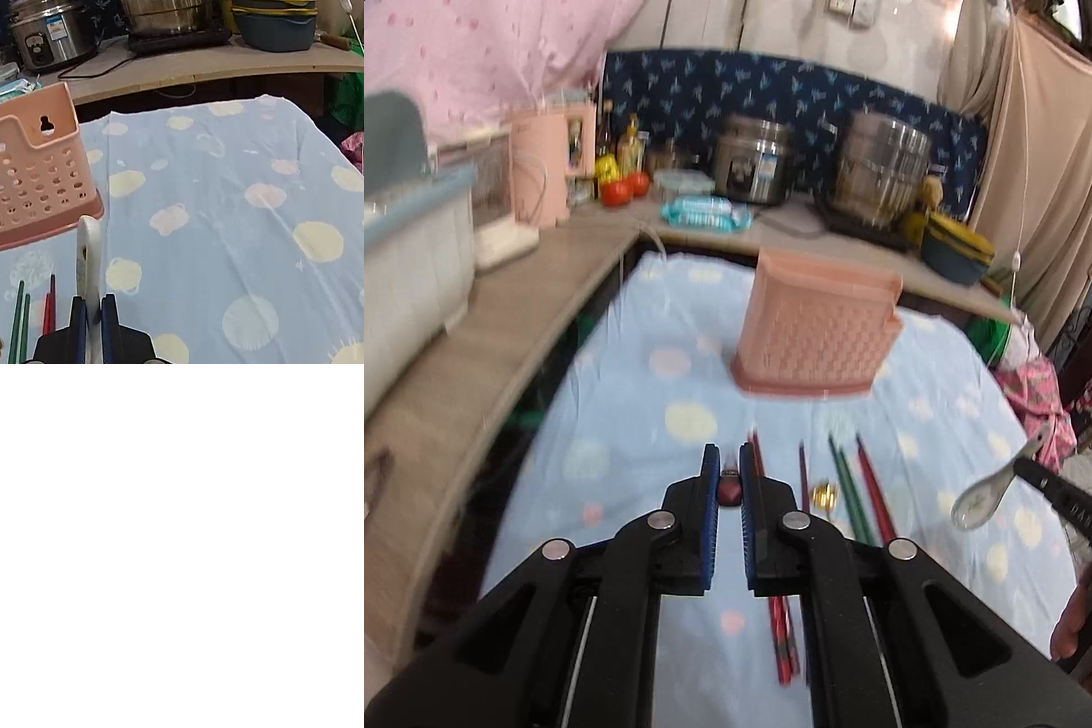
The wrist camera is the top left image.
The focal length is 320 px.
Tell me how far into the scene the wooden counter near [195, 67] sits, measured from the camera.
68.0 centimeters.
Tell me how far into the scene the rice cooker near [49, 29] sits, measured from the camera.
79.3 centimeters.
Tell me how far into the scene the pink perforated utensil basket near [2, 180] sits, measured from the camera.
27.6 centimeters.
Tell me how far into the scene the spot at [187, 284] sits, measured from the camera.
26.3 centimeters.
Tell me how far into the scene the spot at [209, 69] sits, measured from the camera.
66.2 centimeters.
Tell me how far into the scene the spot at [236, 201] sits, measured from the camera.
34.4 centimeters.
